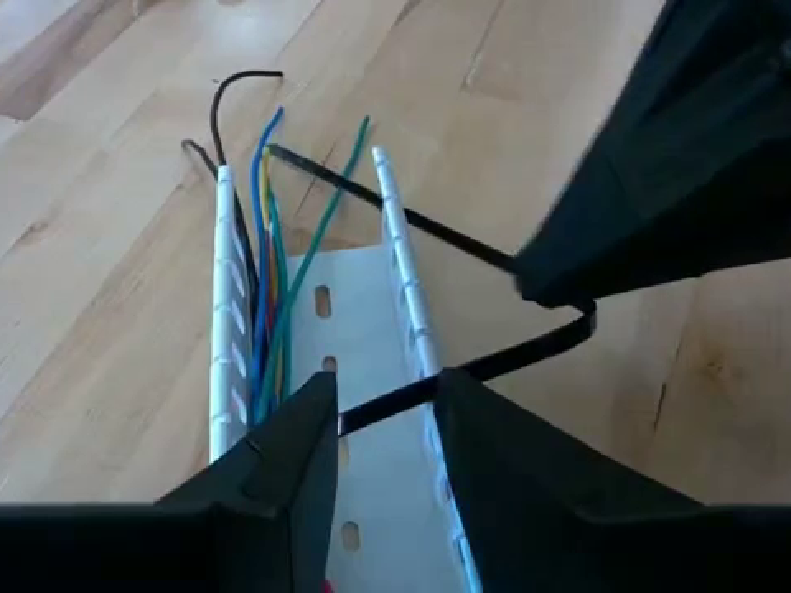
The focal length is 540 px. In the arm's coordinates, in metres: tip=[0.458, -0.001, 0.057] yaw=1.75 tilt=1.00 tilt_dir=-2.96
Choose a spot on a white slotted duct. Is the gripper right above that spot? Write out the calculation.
White slotted duct: at (355, 313)
Going straight down, the gripper lands at: (380, 484)
Offset right in the picture ≈ -0.007 m
Offset up in the picture ≈ 0.058 m
Picture right, in the arm's axes = (cos(yaw), sin(yaw)) = (cos(1.75), sin(1.75)) = (-0.178, 0.984)
Picture up, in the arm's axes = (-sin(yaw), cos(yaw)) = (-0.984, -0.178)
Move = offset right × picture right + offset up × picture up = -0.007 × (-0.178, 0.984) + 0.058 × (-0.984, -0.178) = (-0.056, -0.017) m
Goal = tip + move = (0.458, -0.001) + (-0.056, -0.017) = (0.402, -0.018) m
Length of the move = √((-0.056)² + (-0.017)²) = 0.059 m
Lined up (within 0.02 m)? 0.059 ≥ 0.02, so no
